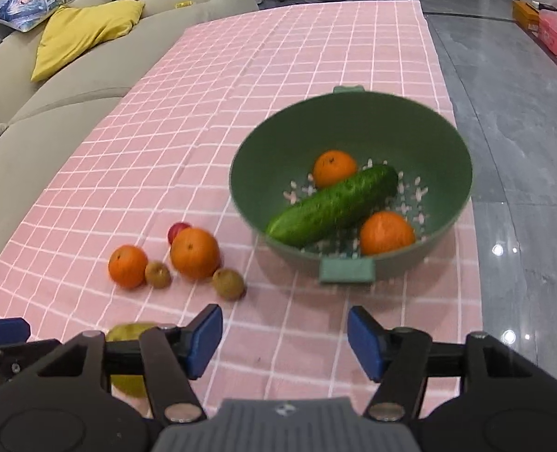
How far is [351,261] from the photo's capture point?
204 millimetres

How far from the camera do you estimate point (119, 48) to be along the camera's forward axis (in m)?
0.924

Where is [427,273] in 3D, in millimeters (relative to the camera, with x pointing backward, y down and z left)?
(-276, 40, -127)

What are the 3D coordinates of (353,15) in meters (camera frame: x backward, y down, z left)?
(-0.702, -0.502, -0.174)

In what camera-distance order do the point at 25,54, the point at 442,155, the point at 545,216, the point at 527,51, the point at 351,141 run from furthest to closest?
1. the point at 527,51
2. the point at 25,54
3. the point at 545,216
4. the point at 351,141
5. the point at 442,155

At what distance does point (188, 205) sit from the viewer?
38.9 cm

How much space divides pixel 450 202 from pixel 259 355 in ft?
0.655

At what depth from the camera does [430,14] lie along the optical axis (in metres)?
1.682

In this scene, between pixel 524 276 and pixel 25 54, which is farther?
pixel 25 54

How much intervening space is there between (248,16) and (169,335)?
37.82 inches

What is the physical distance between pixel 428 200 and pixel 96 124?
644mm

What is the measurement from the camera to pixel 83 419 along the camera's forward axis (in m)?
0.047

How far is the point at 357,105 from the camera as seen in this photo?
1.079ft

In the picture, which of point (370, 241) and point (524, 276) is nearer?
point (370, 241)

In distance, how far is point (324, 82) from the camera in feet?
1.654

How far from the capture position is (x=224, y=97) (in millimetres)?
535

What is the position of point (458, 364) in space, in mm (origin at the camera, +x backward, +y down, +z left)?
(-84, 40, -52)

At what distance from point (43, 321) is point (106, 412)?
0.381 m

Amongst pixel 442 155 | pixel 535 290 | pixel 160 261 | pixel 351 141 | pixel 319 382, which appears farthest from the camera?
pixel 535 290

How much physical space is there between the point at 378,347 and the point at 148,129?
1.767 ft

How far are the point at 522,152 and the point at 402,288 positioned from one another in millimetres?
914

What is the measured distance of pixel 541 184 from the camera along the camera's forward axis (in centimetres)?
77.1

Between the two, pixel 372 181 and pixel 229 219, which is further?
pixel 229 219
